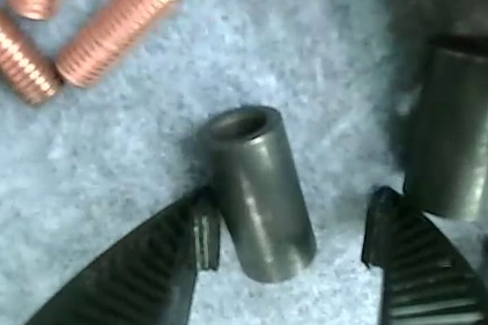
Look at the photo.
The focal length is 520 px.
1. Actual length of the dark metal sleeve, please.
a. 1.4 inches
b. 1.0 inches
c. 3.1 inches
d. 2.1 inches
a.
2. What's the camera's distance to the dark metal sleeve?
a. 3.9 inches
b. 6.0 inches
a.
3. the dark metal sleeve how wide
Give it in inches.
0.7 inches
